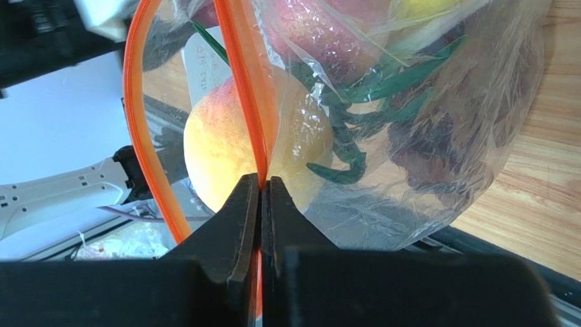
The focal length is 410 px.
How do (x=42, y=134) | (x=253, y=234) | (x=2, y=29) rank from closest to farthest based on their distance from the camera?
(x=253, y=234) → (x=2, y=29) → (x=42, y=134)

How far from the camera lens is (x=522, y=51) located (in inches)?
10.90

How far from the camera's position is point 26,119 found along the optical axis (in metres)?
0.80

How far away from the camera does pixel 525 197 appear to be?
1.092 ft

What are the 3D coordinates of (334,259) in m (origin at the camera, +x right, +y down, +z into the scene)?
(0.004, 0.008, 0.035)

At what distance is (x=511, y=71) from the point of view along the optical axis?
28.0 cm

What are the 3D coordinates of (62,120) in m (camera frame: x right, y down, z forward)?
(-0.493, -0.092, 0.849)

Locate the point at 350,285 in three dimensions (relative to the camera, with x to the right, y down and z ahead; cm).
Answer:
(0.5, 1.0, 3.4)

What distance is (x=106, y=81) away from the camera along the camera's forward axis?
88.4 centimetres

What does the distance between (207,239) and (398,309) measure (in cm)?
6.3

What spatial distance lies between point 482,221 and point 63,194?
1.651 ft

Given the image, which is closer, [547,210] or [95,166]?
[547,210]

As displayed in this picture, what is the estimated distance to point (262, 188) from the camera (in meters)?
0.13

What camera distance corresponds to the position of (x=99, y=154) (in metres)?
0.94

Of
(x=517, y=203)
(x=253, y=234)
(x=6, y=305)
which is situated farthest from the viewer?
(x=517, y=203)

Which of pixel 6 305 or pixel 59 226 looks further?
pixel 59 226

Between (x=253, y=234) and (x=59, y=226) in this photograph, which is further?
(x=59, y=226)

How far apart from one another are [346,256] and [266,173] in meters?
0.10

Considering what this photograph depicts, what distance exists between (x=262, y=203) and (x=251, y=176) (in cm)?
2.3

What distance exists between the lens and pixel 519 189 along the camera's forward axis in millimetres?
333

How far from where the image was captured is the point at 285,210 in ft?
0.36

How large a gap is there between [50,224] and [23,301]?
1024 millimetres

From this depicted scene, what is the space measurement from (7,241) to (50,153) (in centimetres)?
21.0
